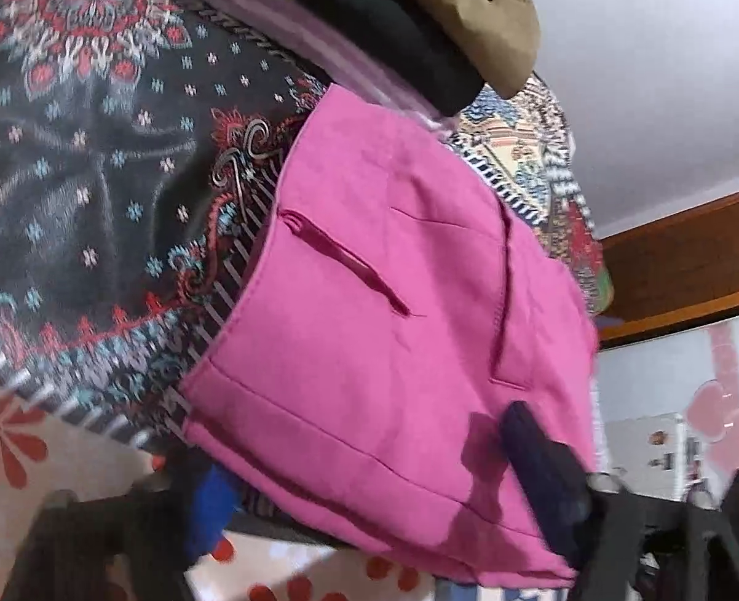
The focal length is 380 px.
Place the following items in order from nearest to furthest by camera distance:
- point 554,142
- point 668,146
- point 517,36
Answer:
point 517,36, point 554,142, point 668,146

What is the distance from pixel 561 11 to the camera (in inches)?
41.32

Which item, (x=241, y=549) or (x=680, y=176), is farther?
(x=680, y=176)

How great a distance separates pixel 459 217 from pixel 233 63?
137 mm

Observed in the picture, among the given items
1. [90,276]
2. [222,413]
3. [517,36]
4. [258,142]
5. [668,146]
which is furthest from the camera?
[668,146]

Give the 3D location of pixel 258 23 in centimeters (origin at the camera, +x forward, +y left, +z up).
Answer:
(19.9, 7.7, 18.9)

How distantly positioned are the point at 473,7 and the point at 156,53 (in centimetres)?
20.6

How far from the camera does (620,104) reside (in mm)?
1362

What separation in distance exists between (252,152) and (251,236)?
0.143 ft

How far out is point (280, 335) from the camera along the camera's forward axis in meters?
0.09

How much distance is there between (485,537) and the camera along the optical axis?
0.10 metres

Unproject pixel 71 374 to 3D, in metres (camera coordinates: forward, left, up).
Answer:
(0.097, 0.102, -0.024)

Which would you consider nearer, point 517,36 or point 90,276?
point 90,276

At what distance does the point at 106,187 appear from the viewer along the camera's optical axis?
0.11m

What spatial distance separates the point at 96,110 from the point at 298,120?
0.380 ft

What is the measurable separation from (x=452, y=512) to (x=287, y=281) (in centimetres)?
8.0

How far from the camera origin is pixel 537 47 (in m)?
0.23

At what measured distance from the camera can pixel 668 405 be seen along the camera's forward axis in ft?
3.38

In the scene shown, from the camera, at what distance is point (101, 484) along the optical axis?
85 mm

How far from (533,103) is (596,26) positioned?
119.2 centimetres

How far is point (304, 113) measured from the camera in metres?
0.20

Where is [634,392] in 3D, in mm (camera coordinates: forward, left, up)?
(1162, -1019, -349)
